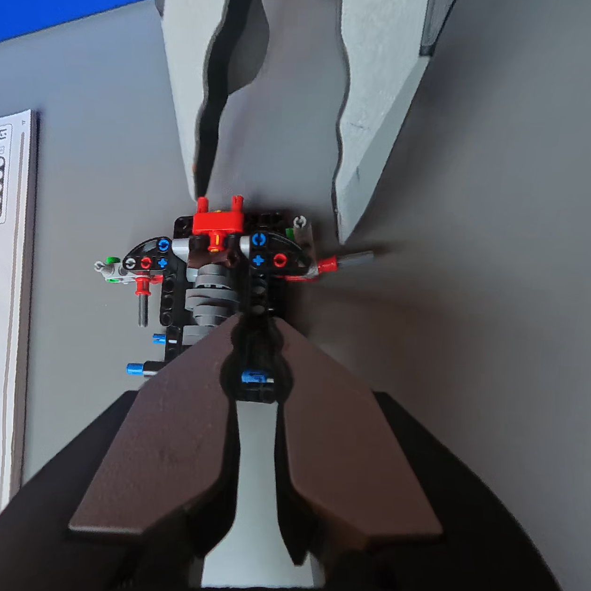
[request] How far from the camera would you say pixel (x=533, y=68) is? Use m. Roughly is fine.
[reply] 0.19 m
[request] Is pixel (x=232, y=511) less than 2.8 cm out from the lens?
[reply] nope
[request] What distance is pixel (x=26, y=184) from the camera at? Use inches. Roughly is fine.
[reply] 9 in
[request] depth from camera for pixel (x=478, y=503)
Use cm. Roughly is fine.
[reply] 7 cm
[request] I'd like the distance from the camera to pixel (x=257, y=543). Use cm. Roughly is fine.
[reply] 15 cm
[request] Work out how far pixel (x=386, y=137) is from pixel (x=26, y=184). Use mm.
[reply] 202 mm
